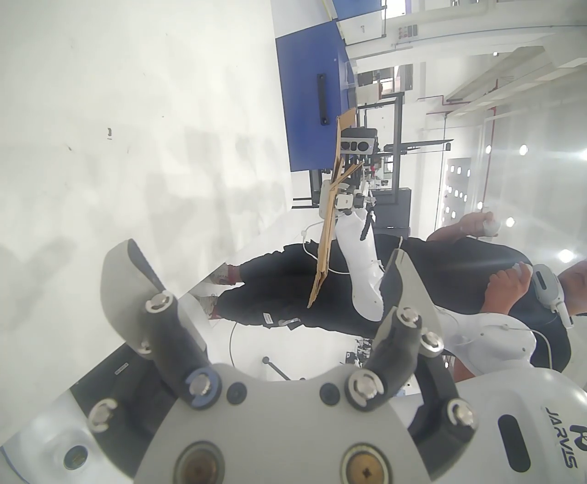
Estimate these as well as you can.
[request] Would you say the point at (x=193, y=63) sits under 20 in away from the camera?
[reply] yes
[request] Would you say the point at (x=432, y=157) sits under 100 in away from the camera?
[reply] no
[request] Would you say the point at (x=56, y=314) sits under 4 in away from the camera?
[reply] no
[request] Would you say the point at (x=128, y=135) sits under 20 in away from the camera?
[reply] yes
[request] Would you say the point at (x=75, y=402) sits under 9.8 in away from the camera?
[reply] no
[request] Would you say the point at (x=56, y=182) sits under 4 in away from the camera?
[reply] no
